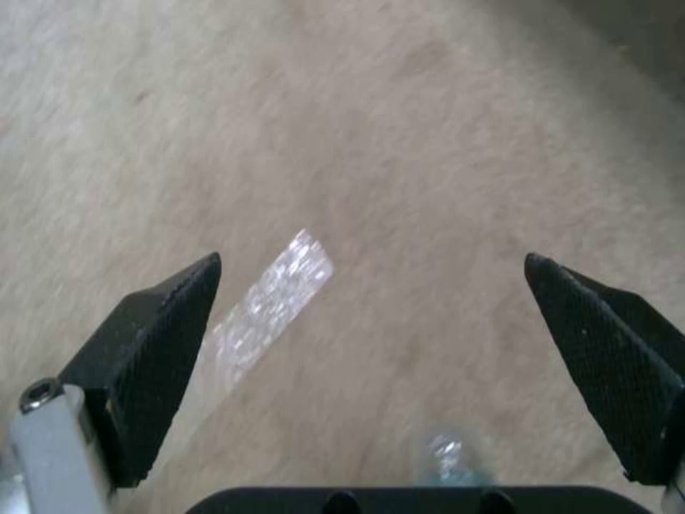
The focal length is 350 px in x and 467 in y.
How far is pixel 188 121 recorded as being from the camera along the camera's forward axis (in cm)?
38.2

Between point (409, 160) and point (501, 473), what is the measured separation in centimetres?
21.6

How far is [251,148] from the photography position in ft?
1.198

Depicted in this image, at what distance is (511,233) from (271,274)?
22.0 centimetres

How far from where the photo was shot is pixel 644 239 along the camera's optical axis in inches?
11.22

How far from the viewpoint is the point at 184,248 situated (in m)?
0.350

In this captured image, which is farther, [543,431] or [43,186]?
[43,186]

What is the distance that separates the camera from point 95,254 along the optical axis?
0.361m

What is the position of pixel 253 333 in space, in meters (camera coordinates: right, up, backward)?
(-0.084, -0.051, -0.327)

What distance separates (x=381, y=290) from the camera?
0.314m

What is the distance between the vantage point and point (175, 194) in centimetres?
36.4

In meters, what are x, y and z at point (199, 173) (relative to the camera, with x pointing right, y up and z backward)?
(-0.151, 0.069, -0.366)

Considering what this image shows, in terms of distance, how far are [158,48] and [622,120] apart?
19.39 inches

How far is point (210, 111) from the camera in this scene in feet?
1.252

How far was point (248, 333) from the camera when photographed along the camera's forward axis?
0.327 meters

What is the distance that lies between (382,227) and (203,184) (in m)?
0.189

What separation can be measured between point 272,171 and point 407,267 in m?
0.155

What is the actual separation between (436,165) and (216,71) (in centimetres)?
25.7

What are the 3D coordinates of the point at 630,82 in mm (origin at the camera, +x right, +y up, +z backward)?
(265, 123, -316)

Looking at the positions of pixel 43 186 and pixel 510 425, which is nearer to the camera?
pixel 510 425
